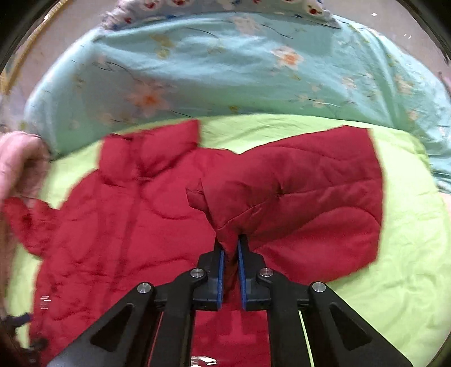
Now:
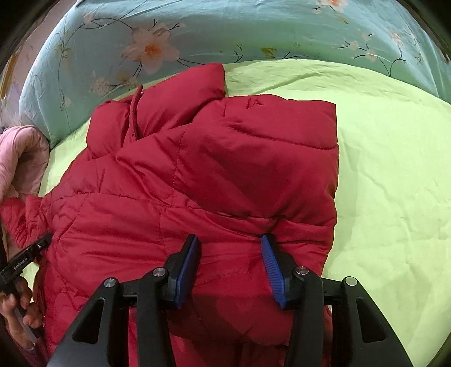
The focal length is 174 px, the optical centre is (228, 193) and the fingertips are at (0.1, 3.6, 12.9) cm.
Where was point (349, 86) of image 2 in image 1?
[290, 134]
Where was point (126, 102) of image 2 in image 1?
[127, 139]
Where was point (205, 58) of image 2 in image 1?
[187, 111]
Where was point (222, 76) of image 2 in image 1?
[197, 131]
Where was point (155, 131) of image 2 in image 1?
[150, 168]
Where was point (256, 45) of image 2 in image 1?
[224, 103]
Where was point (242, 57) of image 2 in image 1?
[214, 112]
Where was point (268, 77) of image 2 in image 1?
[231, 130]
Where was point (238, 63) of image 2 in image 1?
[211, 117]
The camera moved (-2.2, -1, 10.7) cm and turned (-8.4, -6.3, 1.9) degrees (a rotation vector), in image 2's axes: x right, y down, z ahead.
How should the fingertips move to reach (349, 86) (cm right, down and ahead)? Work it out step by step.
In image 1: (290, 134)
Lens distortion: too large to triangulate
Depth ≈ 16.6 cm
Right of the camera ≈ 17.1 cm
Down from the camera ≈ -15.1 cm
Offset = (right, down, depth) - fingertips = (17.1, -15.1, 16.6) - (0.1, 3.6, 12.9) = (17.0, -18.7, 3.7) cm
Between the fingers? no
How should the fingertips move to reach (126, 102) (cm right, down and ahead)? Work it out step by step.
In image 1: (127, 139)
Lens distortion: too large to triangulate
Depth ≈ 22.2 cm
Right of the camera ≈ -16.9 cm
Down from the camera ≈ -15.0 cm
Offset = (right, down, depth) - fingertips = (-16.9, -15.0, 22.2) - (0.1, 3.6, 12.9) = (-17.0, -18.6, 9.3) cm
Between the fingers? no
